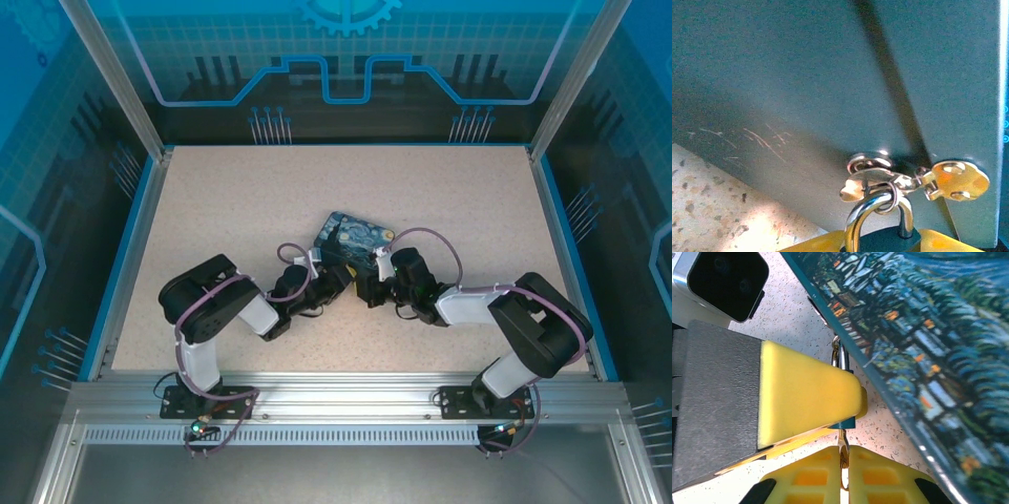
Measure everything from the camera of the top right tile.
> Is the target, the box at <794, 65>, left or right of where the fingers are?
left
